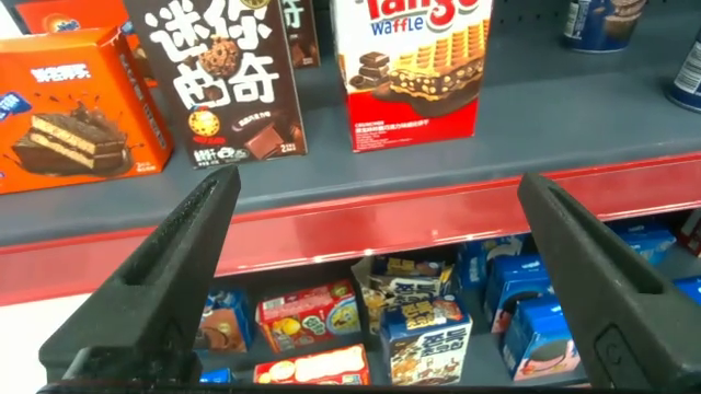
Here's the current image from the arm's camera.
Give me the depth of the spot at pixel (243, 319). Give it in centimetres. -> 58 centimetres
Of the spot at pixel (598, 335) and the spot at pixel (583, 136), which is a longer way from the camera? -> The spot at pixel (583, 136)
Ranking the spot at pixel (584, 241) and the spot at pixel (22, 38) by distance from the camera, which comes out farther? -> The spot at pixel (22, 38)
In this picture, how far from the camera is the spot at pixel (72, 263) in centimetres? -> 25 centimetres
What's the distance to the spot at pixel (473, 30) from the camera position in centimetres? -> 23 centimetres
